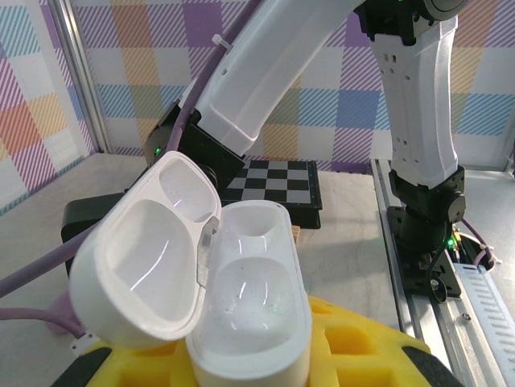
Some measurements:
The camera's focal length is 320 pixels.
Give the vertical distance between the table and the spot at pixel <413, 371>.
around 28.5cm

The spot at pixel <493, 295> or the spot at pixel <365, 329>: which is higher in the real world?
the spot at pixel <365, 329>

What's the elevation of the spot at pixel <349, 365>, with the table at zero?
around 28.5cm

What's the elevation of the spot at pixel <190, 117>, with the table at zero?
around 26.7cm

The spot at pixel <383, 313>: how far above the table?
around 0.0cm

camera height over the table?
around 34.1cm

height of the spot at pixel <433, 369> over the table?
around 28.4cm

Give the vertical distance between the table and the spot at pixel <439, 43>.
around 30.3cm

